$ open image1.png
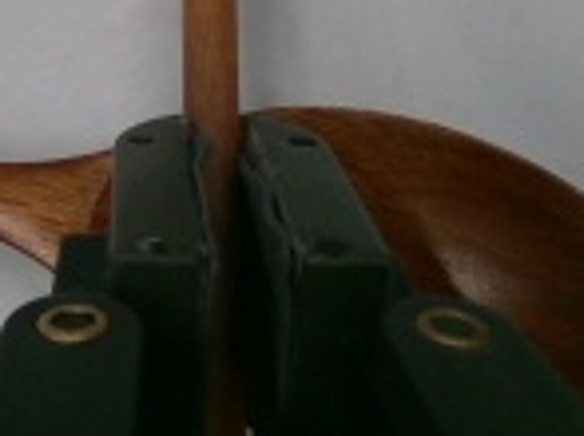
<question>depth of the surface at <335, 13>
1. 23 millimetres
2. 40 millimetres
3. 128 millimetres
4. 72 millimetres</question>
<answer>3</answer>
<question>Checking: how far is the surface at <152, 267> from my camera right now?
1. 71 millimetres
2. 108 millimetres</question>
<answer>1</answer>
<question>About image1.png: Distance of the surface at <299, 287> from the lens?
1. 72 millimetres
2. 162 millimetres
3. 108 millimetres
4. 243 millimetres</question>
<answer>1</answer>
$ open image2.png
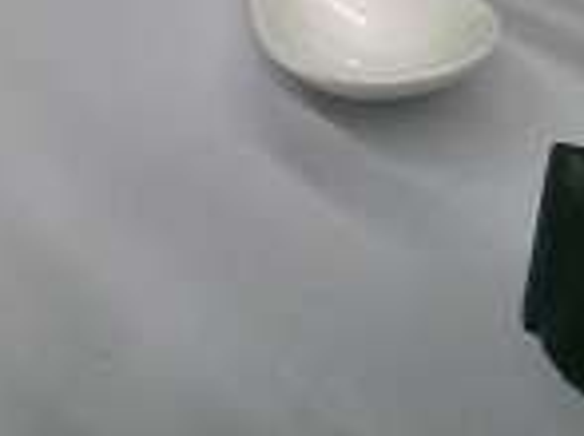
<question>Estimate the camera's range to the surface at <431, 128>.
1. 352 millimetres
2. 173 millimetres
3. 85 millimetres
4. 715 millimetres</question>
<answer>2</answer>
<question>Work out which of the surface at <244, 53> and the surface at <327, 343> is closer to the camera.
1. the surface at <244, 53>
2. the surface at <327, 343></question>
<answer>2</answer>
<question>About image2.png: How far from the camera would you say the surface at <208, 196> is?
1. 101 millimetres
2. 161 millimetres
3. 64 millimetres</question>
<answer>2</answer>
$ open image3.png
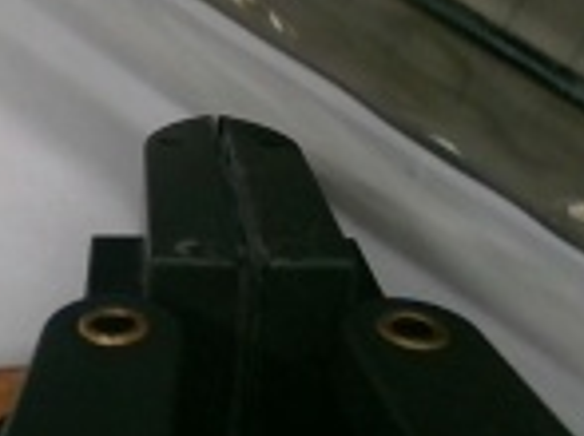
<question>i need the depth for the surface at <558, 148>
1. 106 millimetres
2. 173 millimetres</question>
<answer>1</answer>
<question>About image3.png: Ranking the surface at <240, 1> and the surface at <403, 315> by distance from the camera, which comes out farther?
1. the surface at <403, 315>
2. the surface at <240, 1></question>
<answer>2</answer>
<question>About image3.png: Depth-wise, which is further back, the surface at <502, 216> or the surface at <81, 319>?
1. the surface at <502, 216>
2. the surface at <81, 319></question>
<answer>1</answer>
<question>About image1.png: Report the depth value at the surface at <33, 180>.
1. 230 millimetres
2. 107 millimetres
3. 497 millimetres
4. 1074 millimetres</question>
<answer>2</answer>
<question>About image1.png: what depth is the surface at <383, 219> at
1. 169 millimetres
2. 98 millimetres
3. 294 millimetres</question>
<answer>2</answer>
